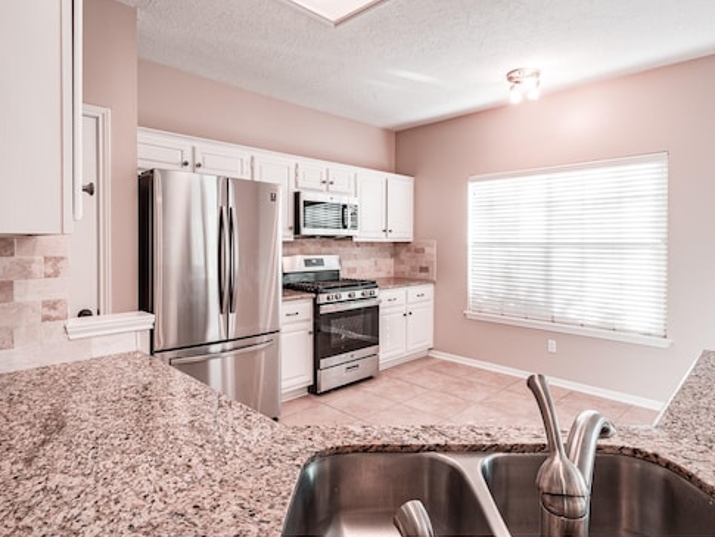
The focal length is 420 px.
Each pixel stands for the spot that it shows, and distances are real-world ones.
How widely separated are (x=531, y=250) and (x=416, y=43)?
2.26 meters

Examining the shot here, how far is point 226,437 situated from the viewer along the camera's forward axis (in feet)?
3.29

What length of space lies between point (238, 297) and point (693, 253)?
134 inches

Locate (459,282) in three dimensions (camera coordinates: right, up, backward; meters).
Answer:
(1.13, -0.15, -4.64)

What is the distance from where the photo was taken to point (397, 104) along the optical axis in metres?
4.13

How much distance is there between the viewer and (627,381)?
3523 mm

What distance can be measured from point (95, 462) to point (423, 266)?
4.29 m

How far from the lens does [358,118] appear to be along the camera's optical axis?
184 inches

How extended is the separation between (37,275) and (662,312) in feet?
13.3

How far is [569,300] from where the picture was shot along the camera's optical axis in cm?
384

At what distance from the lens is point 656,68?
10.5ft

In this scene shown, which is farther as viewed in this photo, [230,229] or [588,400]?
[588,400]

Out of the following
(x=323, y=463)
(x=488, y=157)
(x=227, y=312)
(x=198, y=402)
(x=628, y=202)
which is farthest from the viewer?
(x=488, y=157)

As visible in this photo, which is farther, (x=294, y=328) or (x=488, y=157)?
(x=488, y=157)

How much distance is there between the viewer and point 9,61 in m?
0.99

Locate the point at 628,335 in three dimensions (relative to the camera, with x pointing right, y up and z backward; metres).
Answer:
(2.28, -0.56, -3.49)

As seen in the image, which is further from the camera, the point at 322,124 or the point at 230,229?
the point at 322,124

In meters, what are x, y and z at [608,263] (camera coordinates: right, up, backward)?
(2.17, 0.05, -3.58)

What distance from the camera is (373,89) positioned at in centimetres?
374

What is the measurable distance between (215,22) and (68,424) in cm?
248

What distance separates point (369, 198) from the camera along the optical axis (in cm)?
453

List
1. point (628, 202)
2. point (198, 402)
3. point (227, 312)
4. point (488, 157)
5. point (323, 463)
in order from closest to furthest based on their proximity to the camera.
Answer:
1. point (323, 463)
2. point (198, 402)
3. point (227, 312)
4. point (628, 202)
5. point (488, 157)

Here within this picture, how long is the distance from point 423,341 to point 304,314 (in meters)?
1.73
